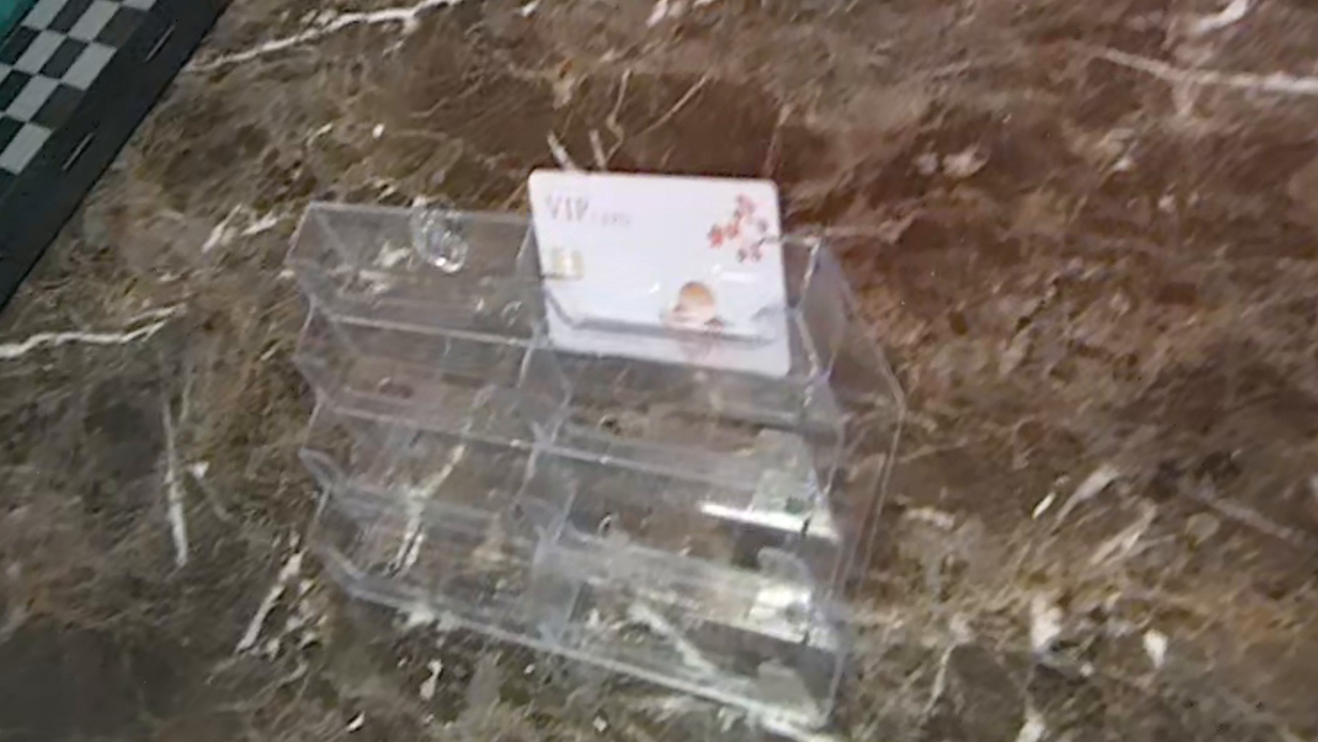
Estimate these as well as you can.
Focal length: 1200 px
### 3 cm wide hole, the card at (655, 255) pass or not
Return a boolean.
false

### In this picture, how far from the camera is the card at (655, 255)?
36.2 cm

